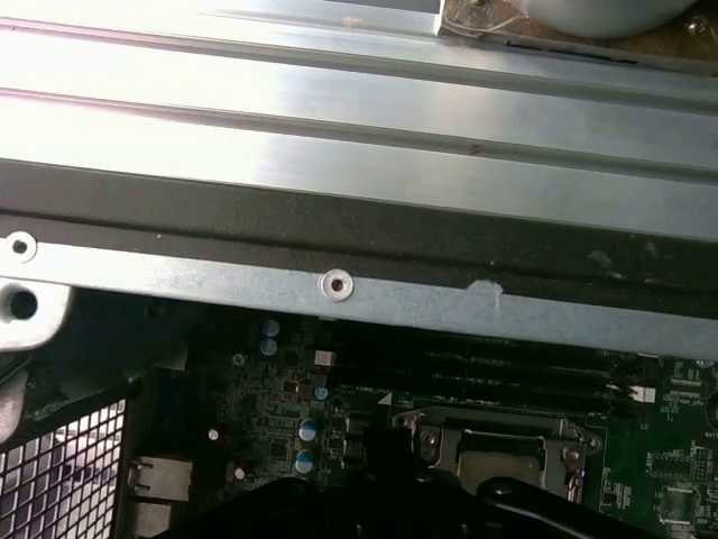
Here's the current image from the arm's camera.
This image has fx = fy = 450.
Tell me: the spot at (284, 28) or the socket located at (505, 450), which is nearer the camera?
socket located at (505, 450)
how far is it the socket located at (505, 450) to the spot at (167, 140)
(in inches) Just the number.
9.3
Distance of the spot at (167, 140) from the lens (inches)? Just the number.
9.6
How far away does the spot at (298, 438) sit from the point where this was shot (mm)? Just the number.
215
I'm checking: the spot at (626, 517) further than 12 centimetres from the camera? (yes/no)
Yes
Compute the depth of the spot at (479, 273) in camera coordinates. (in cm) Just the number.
7.0
